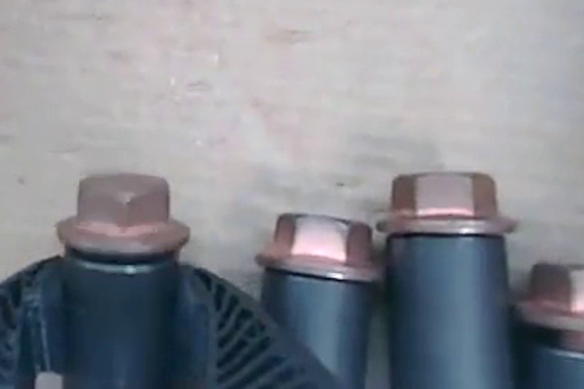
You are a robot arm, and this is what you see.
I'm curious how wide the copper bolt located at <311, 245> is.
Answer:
1.0 centimeters
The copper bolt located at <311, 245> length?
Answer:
1.7 centimeters
